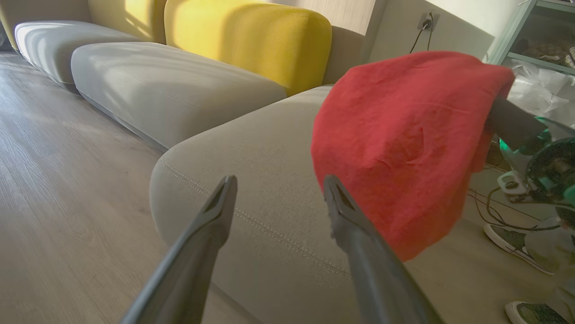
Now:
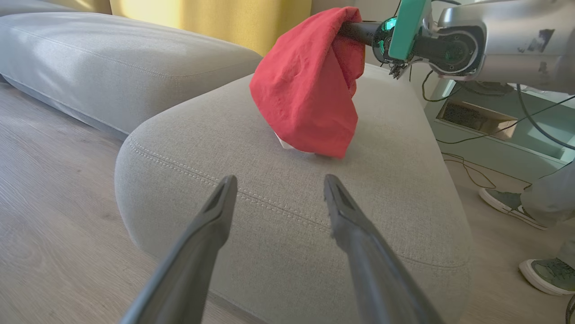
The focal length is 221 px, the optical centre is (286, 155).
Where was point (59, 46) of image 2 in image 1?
[122, 75]
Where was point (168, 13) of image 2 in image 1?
[209, 45]
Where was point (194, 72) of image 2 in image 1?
[219, 103]
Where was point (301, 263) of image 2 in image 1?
[259, 259]
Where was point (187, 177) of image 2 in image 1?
[195, 190]
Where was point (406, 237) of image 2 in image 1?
[332, 251]
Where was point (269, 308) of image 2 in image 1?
[241, 292]
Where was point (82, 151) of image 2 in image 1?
[130, 156]
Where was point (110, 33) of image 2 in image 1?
[161, 66]
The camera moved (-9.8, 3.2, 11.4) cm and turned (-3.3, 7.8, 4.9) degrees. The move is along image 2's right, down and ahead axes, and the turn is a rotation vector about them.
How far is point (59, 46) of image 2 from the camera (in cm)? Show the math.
Same point in image 1: (122, 75)
Lens distortion: too large to triangulate
Depth by eye ~ 66.8 cm
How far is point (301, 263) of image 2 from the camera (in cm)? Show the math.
Same point in image 1: (259, 259)
Lens distortion: small
Corrected for the turn = (259, 259) rotated by (3.3, -7.8, -4.9) degrees = (237, 249)
Disparity in x = 237 - 301 = -64 px
Pixels from centre = 237 - 286 = -49 px
Depth = (focal length * move right - pixels from centre * move ahead) / disparity = (221 * (-9.8) - (-49) * 11.4) / (-64) = (-2165.8 - (-558.6)) / (-64) = -1607.2 / (-64) = 25.1 cm
